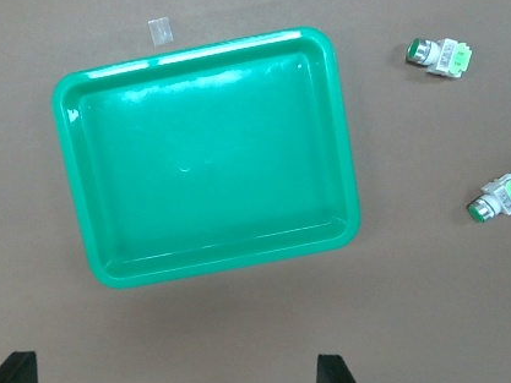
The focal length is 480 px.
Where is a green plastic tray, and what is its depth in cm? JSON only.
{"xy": [208, 156], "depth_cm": 59.7}
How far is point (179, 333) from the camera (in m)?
0.633
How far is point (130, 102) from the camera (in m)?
0.586
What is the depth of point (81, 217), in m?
0.576
